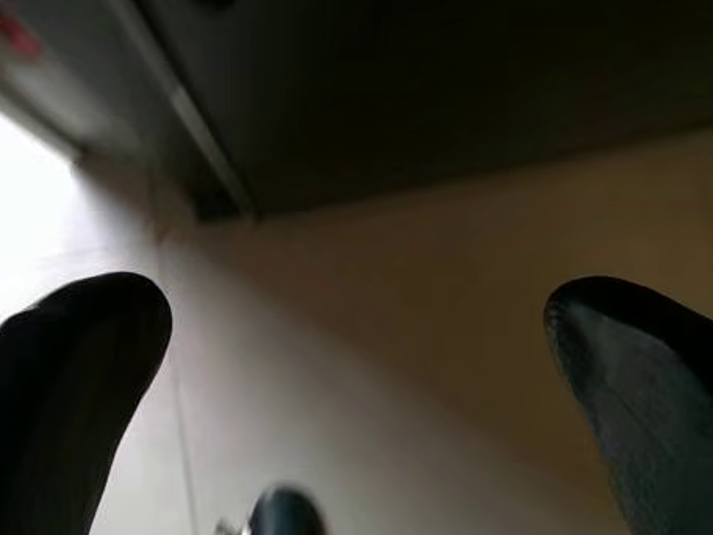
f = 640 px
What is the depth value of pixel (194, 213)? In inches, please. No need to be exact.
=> 28 inches.
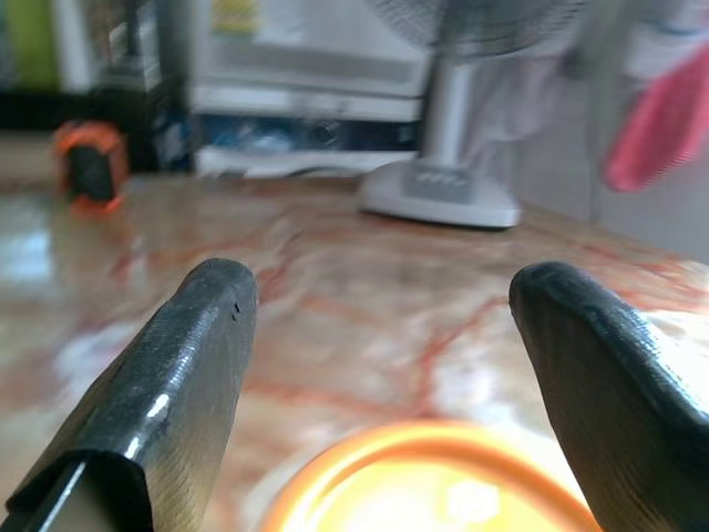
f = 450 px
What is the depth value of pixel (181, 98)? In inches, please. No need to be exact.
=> 35 inches.
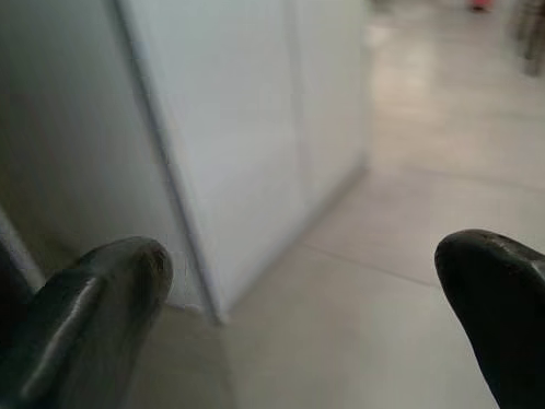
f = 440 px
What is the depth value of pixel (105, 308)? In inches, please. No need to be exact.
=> 3 inches.
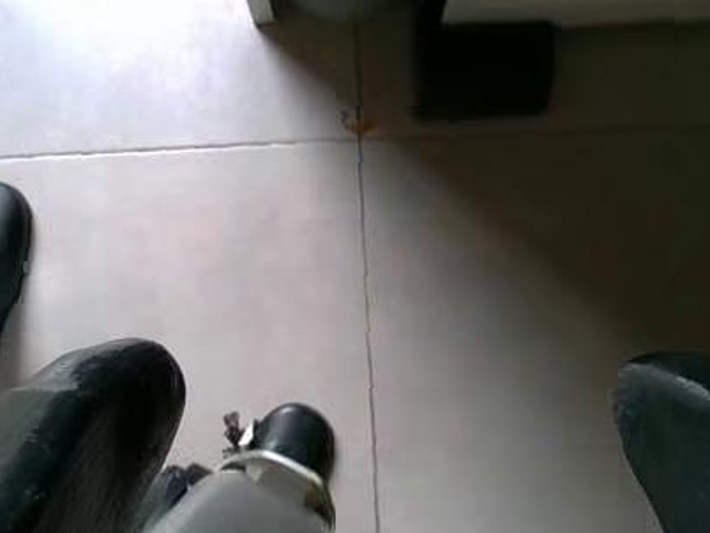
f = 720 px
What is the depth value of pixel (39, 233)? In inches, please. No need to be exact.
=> 25 inches.
